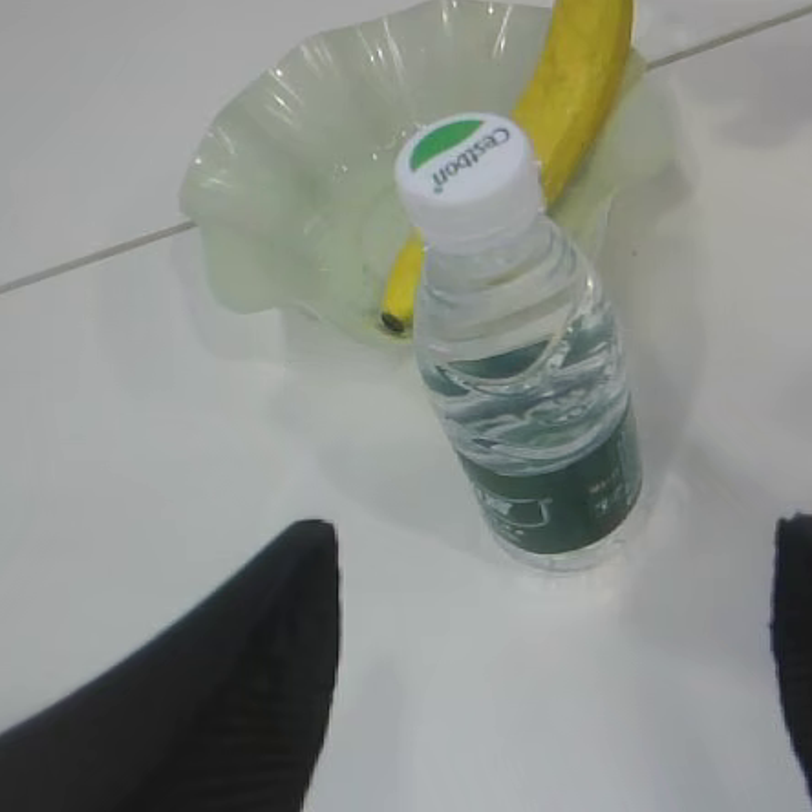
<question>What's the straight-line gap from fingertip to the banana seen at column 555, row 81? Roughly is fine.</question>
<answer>32 cm.</answer>
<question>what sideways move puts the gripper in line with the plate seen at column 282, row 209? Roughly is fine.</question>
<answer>13 cm to the left.</answer>
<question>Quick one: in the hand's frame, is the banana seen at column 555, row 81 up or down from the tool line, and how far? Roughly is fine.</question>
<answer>4 cm up.</answer>
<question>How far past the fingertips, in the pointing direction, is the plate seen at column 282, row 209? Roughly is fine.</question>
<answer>33 cm.</answer>
